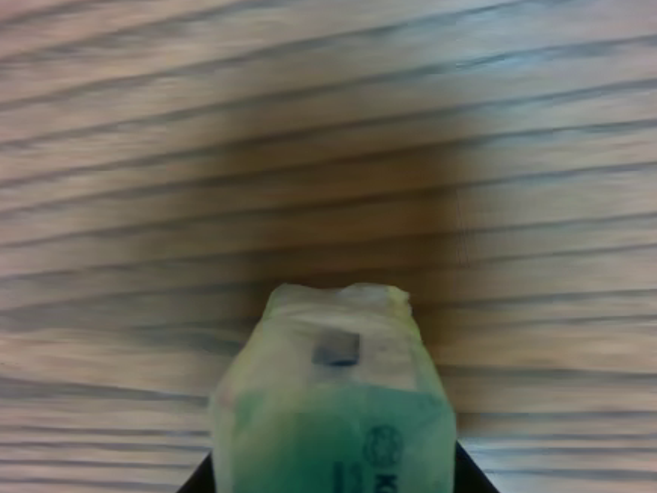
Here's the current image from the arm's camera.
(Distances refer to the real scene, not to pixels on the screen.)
The segment joining pixel (316, 268) and pixel (98, 97) has a length of 0.053 m.
A string stretched from pixel (618, 238) to pixel (610, 251) would measure 0.003 m.
Seen from the camera, pixel (618, 238) lies at a depth of 0.088 m.
The actual distance between pixel (24, 40) and pixel (212, 309) is close to 0.063 m.
From the lens, pixel (641, 354) is about 0.091 m away.
The distance between the camera and pixel (24, 40) comes out to 0.097 m.
